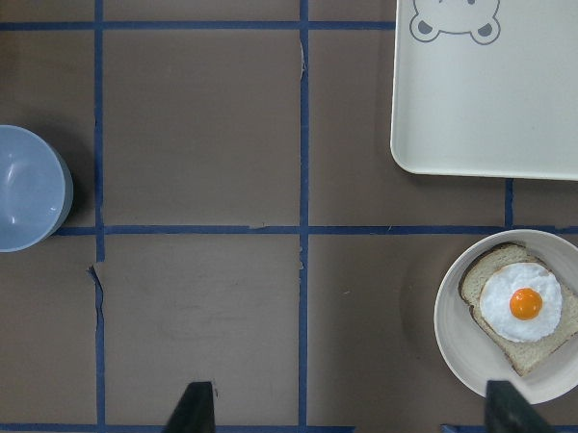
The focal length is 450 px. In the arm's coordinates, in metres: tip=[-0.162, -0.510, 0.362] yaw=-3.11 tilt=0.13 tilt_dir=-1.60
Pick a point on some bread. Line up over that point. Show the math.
Bread: pixel (523, 355)
Going straight down, the gripper lands at: (322, 286)
Gap right in the picture: about 0.227 m
Gap up in the picture: about -0.083 m
Picture right, in the arm's axes = (cos(yaw), sin(yaw)) = (cos(-3.11), sin(-3.11)) = (-1.000, -0.032)
Picture up, in the arm's axes = (-sin(yaw), cos(yaw)) = (0.032, -1.000)
Move = gap right * picture right + gap up * picture up = 0.227 * (-1.000, -0.032) + (-0.083) * (0.032, -1.000) = (-0.230, 0.076) m
Target = tip + move = (-0.162, -0.510) + (-0.230, 0.076) = (-0.392, -0.434) m
Distance to move = sqrt((-0.230)^2 + 0.076^2) = 0.242 m
Lined up already (within 0.02 m)? 0.242 >= 0.02, so no
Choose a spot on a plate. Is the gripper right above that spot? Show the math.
Plate: pixel (474, 358)
Going straight down, the gripper lands at: (322, 286)
Gap right in the picture: about 0.175 m
Gap up in the picture: about -0.088 m
Picture right, in the arm's axes = (cos(yaw), sin(yaw)) = (cos(-3.11), sin(-3.11)) = (-1.000, -0.032)
Picture up, in the arm's axes = (-sin(yaw), cos(yaw)) = (0.032, -1.000)
Move = gap right * picture right + gap up * picture up = 0.175 * (-1.000, -0.032) + (-0.088) * (0.032, -1.000) = (-0.178, 0.082) m
Target = tip + move = (-0.162, -0.510) + (-0.178, 0.082) = (-0.340, -0.428) m
Distance to move = sqrt((-0.178)^2 + 0.082^2) = 0.196 m
Lined up (within 0.02 m)? 0.196 >= 0.02, so no
